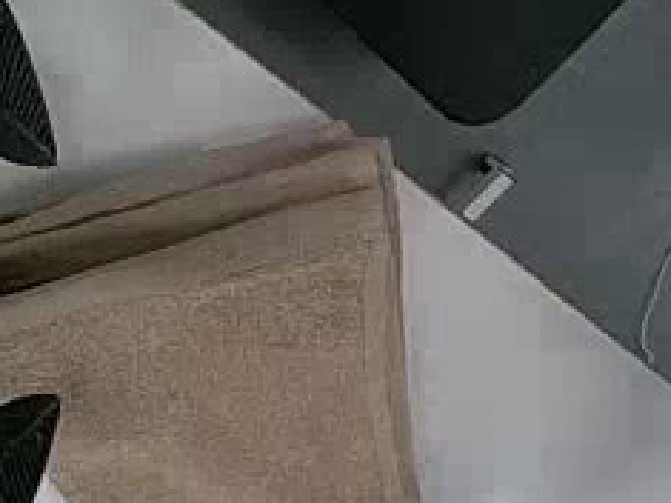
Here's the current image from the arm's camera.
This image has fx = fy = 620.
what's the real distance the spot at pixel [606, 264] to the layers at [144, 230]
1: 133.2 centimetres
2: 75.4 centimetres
1

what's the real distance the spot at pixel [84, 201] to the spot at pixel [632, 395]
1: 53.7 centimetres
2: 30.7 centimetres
2

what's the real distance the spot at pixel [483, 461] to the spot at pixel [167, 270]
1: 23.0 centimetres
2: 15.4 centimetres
1

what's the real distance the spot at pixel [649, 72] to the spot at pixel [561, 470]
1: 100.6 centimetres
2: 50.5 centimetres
1

